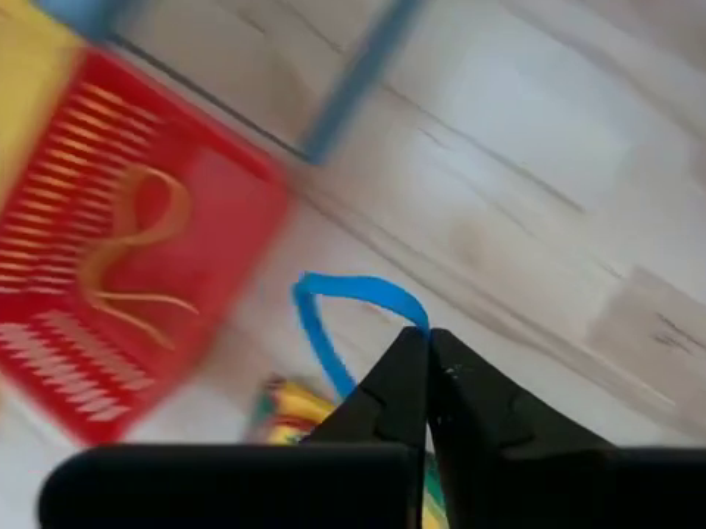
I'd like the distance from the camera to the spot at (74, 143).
Maybe 234 millimeters.
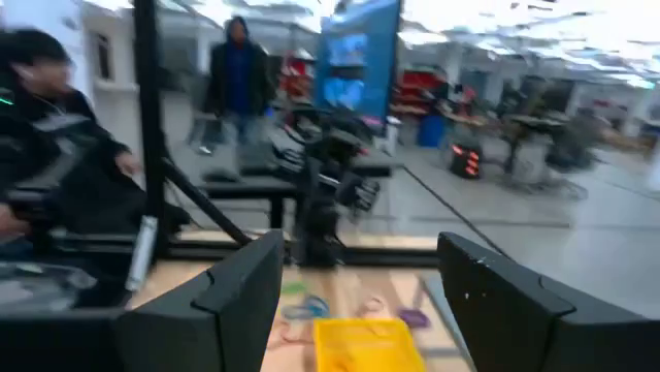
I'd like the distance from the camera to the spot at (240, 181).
Maybe 1117 millimeters.
